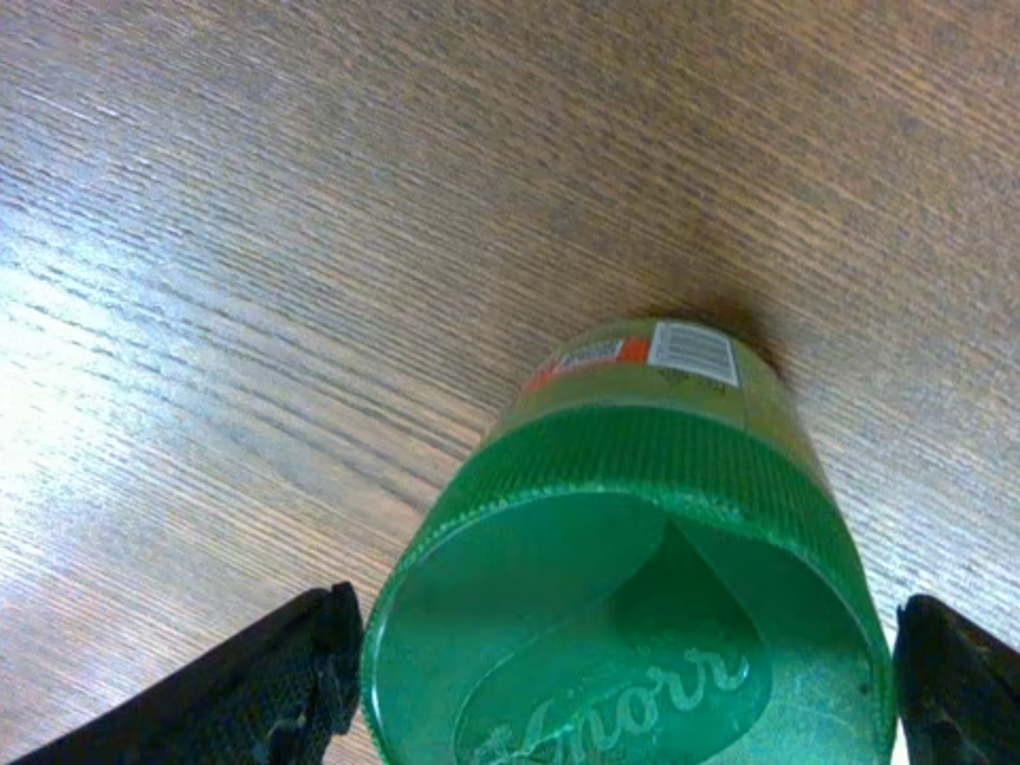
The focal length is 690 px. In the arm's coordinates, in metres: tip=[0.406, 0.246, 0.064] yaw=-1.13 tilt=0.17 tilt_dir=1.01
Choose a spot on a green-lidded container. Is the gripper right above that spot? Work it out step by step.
Green-lidded container: at (623, 617)
Spot straight below the gripper: (608, 633)
Error right in the image ≈ 0.004 m
Error up in the image ≈ 0.013 m
Image right, in the arm's axes = (cos(yaw), sin(yaw)) = (cos(-1.13), sin(-1.13)) = (0.427, -0.904)
Image up, in the arm's axes = (-sin(yaw), cos(yaw)) = (0.904, 0.427)
Move = error right × image right + error up × image up = 0.004 × (0.427, -0.904) + 0.013 × (0.904, 0.427) = (0.013, 0.002) m
Goal = tip + move = (0.406, 0.246) + (0.013, 0.002) = (0.419, 0.248) m
Length of the move = √(0.013² + 0.002²) = 0.013 m
Lined up (within 0.02 m)? 0.013 < 0.02, so yes
